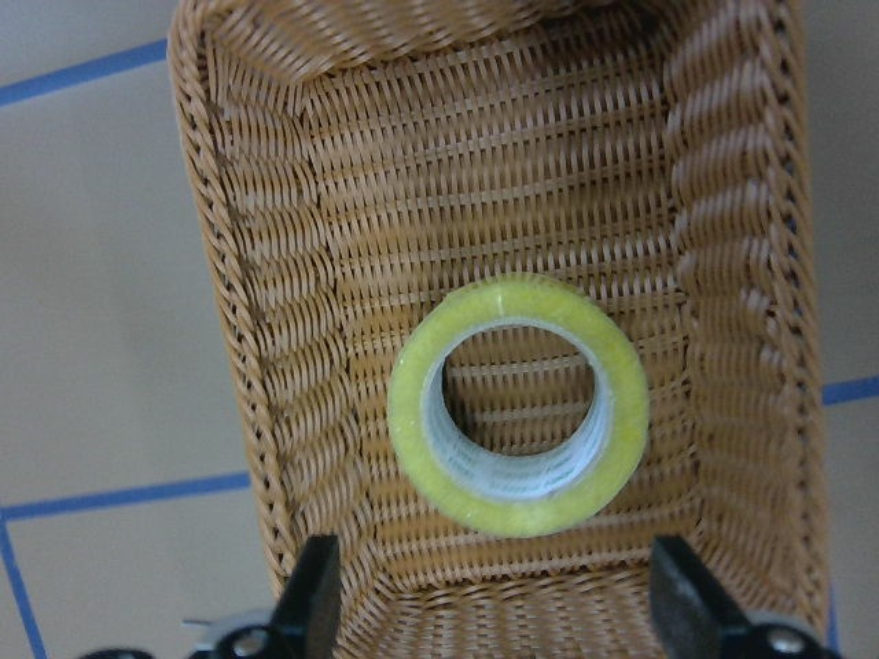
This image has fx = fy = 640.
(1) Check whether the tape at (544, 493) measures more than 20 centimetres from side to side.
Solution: No.
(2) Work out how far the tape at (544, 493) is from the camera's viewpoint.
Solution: Around 28.7 centimetres.
